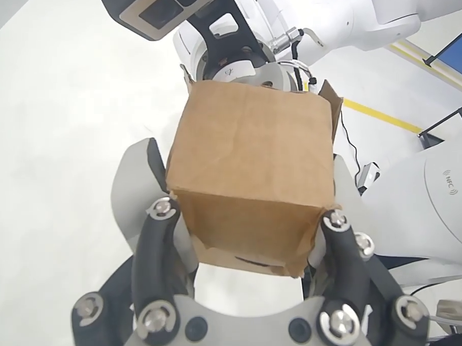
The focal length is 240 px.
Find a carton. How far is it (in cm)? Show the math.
Location: (251, 160)
Endpoints: (167, 166), (333, 189)
Span in the image = sqrt((333 - 167)**2 + (189 - 166)**2) = 168 px
Actual span ~ 7.0 cm
Distance from the camera = focal length * actual span / span in the image = 240 * 7.0 / 168 = 10.0 cm
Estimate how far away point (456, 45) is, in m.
3.214
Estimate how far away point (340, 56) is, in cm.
241.1
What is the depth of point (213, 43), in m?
0.186
